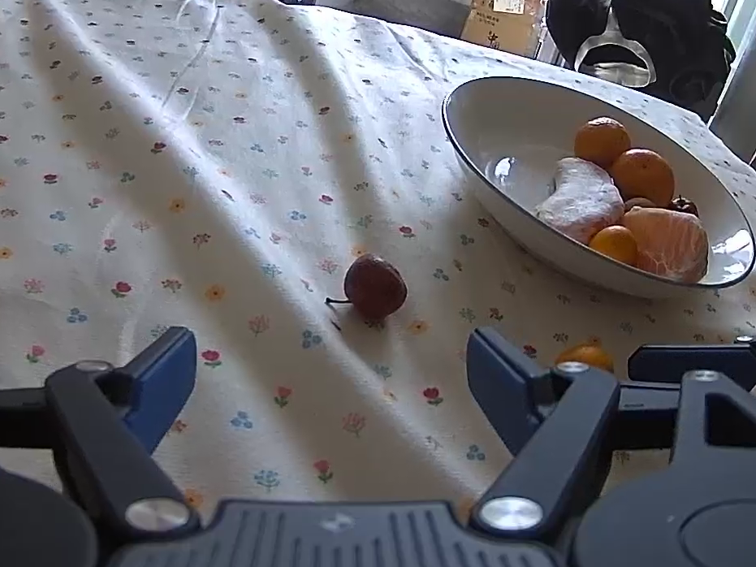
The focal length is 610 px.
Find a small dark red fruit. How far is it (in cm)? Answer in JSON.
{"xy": [374, 284], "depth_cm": 23.4}
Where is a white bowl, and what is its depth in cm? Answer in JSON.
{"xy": [510, 131], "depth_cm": 37.9}
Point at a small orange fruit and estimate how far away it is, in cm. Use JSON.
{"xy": [600, 141], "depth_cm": 36.3}
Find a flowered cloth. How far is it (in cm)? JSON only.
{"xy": [95, 167], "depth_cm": 28.1}
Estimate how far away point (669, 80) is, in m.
1.137
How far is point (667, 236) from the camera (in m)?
0.262
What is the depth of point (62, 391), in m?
0.087
